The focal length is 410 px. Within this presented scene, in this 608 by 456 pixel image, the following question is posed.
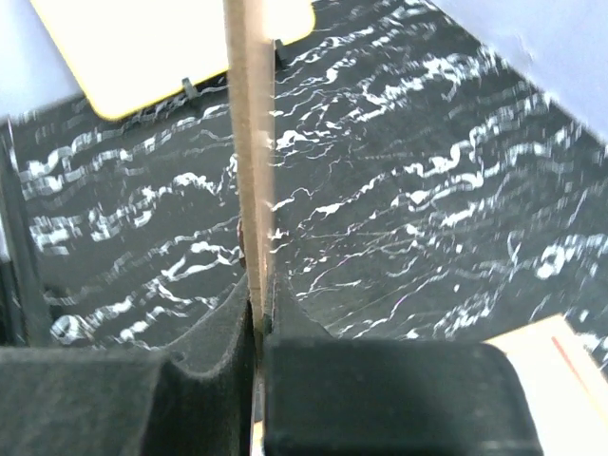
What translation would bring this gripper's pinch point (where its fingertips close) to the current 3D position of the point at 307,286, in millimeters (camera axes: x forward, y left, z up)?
(305, -18, -45)

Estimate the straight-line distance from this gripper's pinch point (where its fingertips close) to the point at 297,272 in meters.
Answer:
0.316

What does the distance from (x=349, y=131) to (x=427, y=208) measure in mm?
153

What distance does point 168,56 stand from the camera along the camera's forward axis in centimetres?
57.5

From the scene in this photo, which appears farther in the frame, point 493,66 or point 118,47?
point 493,66

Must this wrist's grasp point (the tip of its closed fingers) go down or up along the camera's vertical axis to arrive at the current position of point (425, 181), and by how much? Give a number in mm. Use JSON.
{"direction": "up", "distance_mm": 76}

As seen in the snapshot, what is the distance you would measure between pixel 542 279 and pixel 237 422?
46.7cm

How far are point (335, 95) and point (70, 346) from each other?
470 mm

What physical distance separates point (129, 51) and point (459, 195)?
47.7cm

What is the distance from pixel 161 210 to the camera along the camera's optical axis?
513 millimetres

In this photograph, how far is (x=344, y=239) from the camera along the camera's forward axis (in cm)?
48.1

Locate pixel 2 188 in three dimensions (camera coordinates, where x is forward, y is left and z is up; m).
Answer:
(0.545, 0.416, 0.054)

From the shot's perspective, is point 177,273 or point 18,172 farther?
point 18,172

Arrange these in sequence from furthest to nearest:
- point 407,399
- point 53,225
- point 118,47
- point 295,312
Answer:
1. point 118,47
2. point 53,225
3. point 295,312
4. point 407,399

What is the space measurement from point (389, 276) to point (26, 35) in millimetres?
613

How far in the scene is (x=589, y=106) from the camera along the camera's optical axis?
54.4cm

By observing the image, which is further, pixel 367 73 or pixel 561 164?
pixel 367 73

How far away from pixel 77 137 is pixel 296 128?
0.321m

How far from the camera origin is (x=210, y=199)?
51.8 cm

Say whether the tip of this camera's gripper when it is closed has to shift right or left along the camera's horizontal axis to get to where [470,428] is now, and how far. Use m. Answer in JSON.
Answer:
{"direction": "right", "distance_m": 0.027}

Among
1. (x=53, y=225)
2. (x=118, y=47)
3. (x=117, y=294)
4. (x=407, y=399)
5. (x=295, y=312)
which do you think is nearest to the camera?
(x=407, y=399)

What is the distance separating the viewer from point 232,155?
21.76 inches

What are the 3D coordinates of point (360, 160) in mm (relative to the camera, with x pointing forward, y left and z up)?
(540, -73, 88)

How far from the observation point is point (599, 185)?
0.506 meters

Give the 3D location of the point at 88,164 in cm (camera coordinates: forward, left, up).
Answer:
(55.7, 29.9, 8.8)

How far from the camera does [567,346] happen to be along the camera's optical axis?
401 mm

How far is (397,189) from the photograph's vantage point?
515mm
